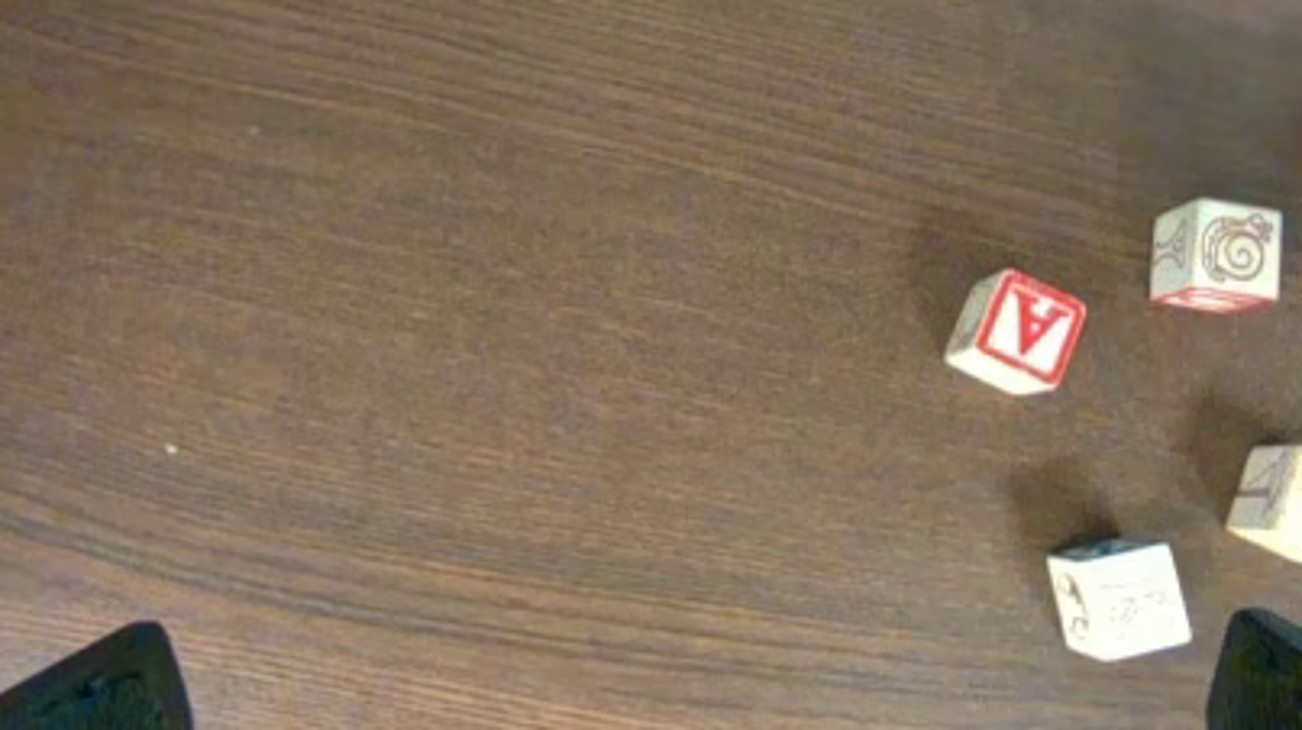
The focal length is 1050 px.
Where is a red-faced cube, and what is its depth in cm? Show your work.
Location: (1022, 321)
Opposite edges: (963, 310), (1069, 357)
Span in the image = √((1069 − 963)² + (357 − 310)²) = 116 px
Actual span ≈ 3.7 cm
Depth = focal length × actual span / span in the image = 1050 × 3.7 / 116 = 33.5 cm
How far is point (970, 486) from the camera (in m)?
0.356
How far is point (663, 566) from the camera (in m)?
0.342
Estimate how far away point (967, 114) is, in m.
0.379
